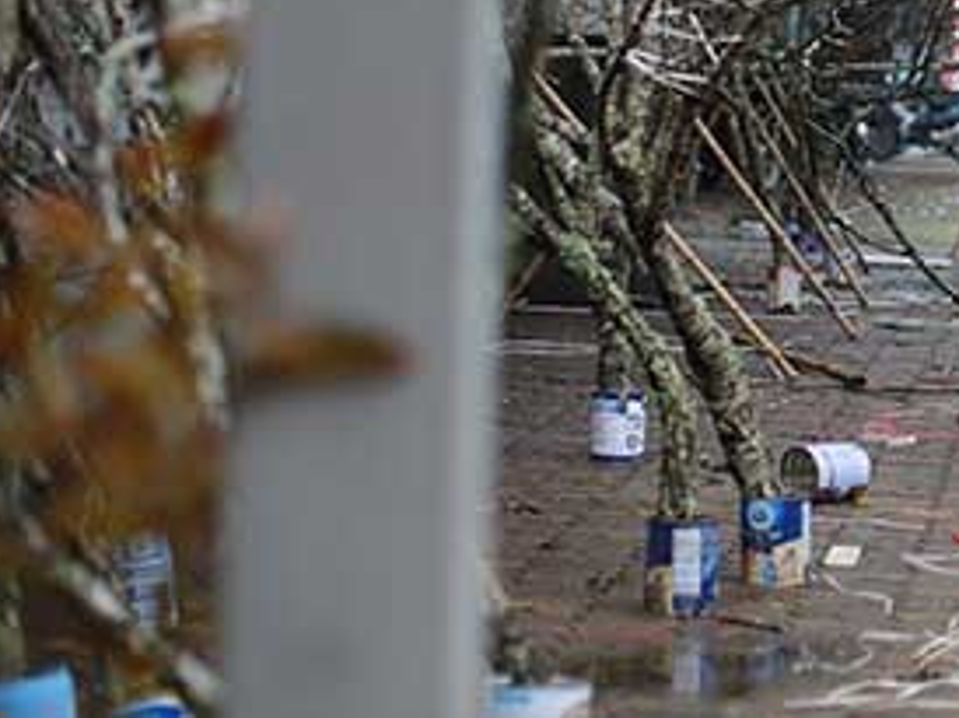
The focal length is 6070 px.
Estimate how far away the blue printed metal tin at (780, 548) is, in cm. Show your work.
Edge pixels: (775, 495), (775, 589)
Real size ≈ 22.7 cm
Size in the image = 589 - 495 = 94 px
Depth = focal length * real size / size in the image = 6070 * 22.7 / 94 = 1465.8 cm
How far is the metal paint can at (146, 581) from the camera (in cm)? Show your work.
Edge pixels: (148, 535), (152, 626)
Real size ≈ 16.8 cm
Size in the image = sqrt((152 - 148)^2 + (626 - 535)^2) = 91 px
Depth = focal length * real size / size in the image = 6070 * 16.8 / 91 = 1120.6 cm
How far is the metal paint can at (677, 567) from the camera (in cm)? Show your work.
Edge pixels: (683, 519), (683, 617)
Real size ≈ 22.6 cm
Size in the image = 617 - 519 = 98 px
Depth = focal length * real size / size in the image = 6070 * 22.6 / 98 = 1399.8 cm
